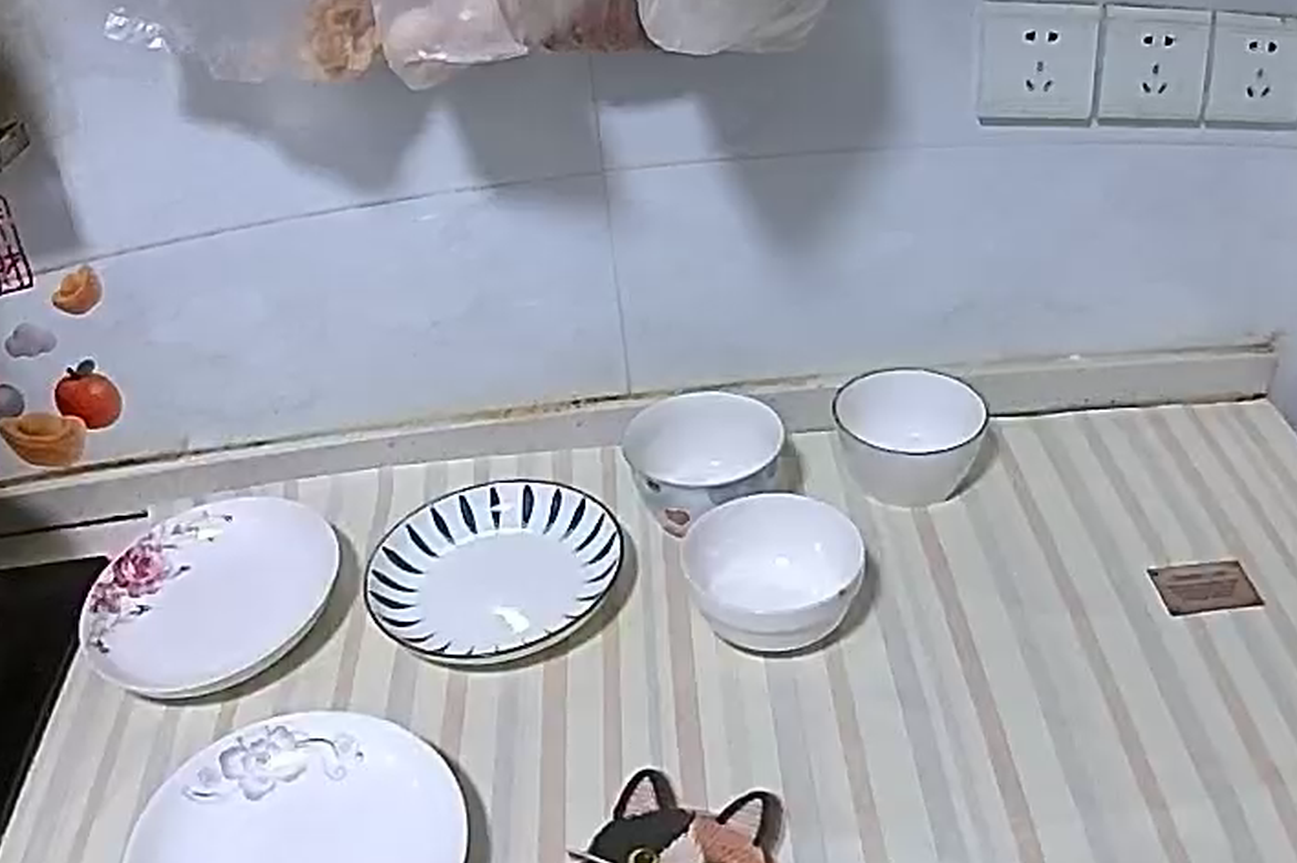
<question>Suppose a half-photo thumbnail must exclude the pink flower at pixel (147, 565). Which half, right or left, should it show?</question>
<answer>right</answer>
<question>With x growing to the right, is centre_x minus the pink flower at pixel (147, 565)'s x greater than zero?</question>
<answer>yes</answer>
